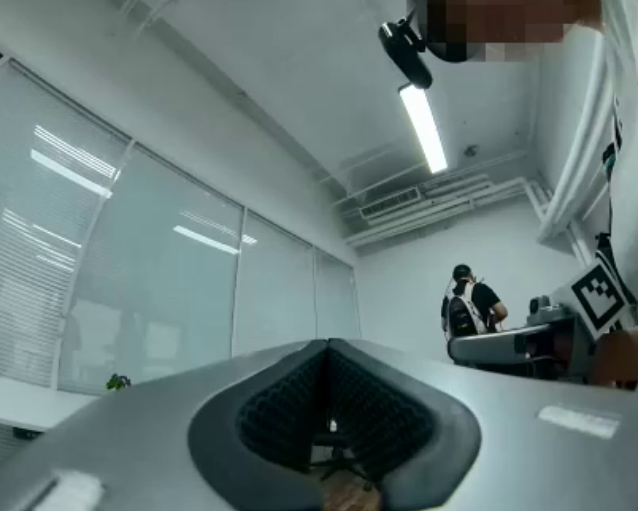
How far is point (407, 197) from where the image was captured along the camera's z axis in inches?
121.82

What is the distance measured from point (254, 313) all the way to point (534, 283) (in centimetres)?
329.1

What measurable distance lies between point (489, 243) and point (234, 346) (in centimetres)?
333.1

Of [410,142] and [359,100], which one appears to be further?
[410,142]

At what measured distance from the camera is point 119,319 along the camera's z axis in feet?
3.66

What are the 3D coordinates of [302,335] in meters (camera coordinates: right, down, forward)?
(-0.167, 0.798, 2.357)

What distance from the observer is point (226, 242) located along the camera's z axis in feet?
6.17

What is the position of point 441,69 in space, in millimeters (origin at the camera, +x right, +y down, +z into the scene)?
(1194, -1777, 1718)

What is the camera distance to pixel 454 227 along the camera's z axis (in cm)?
326.7

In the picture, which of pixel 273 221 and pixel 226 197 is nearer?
pixel 226 197

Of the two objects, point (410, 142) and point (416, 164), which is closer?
point (410, 142)

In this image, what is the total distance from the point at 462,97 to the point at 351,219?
2492 millimetres

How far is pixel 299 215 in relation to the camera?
2.83 m

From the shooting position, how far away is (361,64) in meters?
1.82

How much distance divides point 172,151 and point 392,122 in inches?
91.21

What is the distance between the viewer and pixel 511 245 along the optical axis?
8.932 ft

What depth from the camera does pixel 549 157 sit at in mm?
2036
